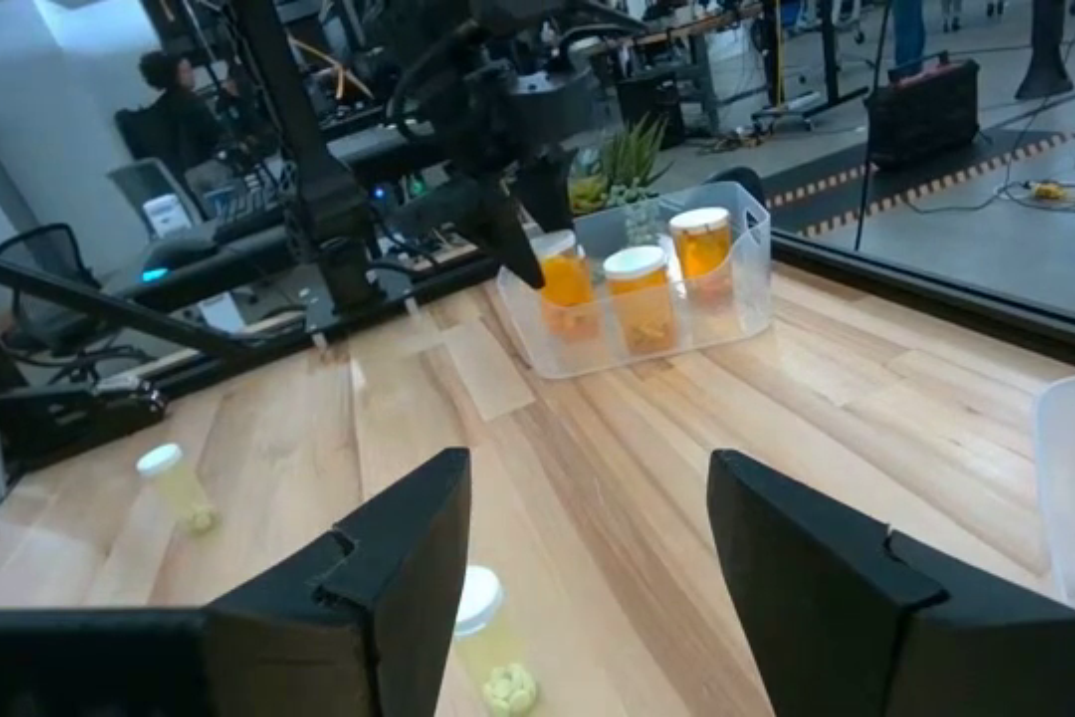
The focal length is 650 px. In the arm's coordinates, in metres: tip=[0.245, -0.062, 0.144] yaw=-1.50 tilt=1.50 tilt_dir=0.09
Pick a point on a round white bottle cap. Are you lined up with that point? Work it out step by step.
Round white bottle cap: pixel (552, 241)
Going straight down, the gripper lands: below the image
Offset right in the image: about -0.017 m
Offset up in the image: about 0.388 m
Image right, in the arm's axes = (cos(yaw), sin(yaw)) = (cos(-1.50), sin(-1.50)) = (0.071, -0.997)
Image up, in the arm's axes = (-sin(yaw), cos(yaw)) = (0.997, 0.071)
Move = offset right * image right + offset up * image up = -0.017 * (0.071, -0.997) + 0.388 * (0.997, 0.071) = (0.386, 0.044) m
Goal = tip + move = (0.245, -0.062) + (0.386, 0.044) = (0.631, -0.018) m
Length of the move = sqrt(0.386^2 + 0.044^2) = 0.388 m
Lined up (within 0.02 m)? 0.388 >= 0.02, so no
